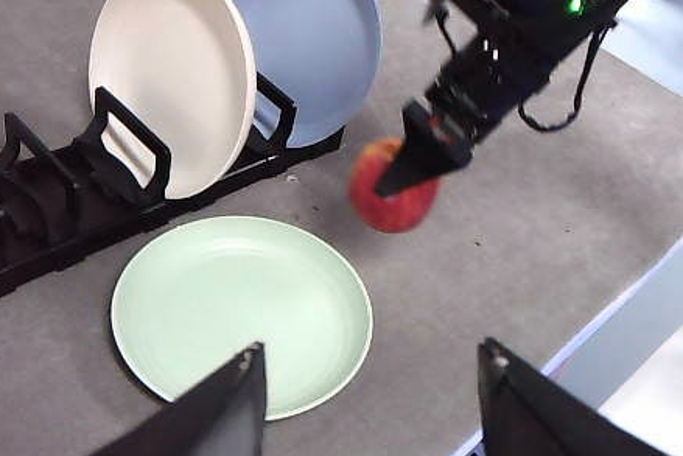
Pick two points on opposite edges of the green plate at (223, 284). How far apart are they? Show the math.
True size ≈ 20.0 cm
Opposite edges: (115, 289), (369, 338)
Size in pixels = √((369 - 115)² + (338 - 289)²) = 259 px
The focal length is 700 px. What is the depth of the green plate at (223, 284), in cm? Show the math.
Distance = focal length · true size / size in pixels = 700 · 20.0 / 259 = 54.1 cm
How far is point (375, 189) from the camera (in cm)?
56.6
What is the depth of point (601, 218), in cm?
77.6
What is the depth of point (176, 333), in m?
0.55
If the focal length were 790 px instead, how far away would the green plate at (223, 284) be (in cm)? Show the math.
Distance = focal length · true size / size in pixels = 790 · 20.0 / 259 = 61.0 cm
